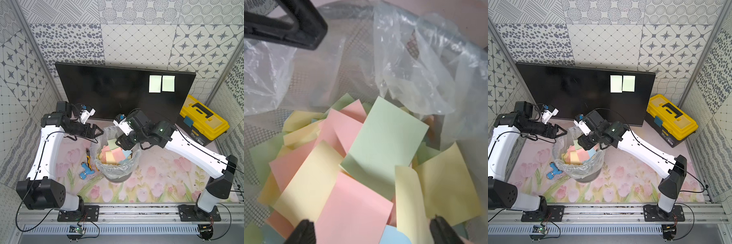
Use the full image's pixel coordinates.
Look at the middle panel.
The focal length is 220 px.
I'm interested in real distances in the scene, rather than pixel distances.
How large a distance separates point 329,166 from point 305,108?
0.060m

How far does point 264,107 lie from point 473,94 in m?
0.137

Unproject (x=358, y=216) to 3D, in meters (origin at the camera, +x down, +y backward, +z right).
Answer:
(0.070, -0.180, -0.006)

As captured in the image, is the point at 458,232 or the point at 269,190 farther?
the point at 269,190

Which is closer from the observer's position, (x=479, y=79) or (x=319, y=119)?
(x=479, y=79)

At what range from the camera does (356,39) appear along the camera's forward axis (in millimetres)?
143

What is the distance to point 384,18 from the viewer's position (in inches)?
4.80

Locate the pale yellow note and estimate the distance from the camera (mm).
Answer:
(412,210), 169 mm

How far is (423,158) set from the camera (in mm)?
199

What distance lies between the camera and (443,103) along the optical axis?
0.127m

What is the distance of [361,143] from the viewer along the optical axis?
19.6 centimetres

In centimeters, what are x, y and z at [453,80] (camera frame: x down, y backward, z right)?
(-2.2, -11.8, 4.8)

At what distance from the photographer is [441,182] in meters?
0.177

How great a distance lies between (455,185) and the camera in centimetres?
16.9

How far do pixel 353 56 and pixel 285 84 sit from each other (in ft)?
0.176

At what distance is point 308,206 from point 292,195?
0.017 m

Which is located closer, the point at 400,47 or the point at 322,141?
the point at 400,47

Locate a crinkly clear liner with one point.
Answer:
(415, 63)

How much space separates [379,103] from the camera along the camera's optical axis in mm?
197
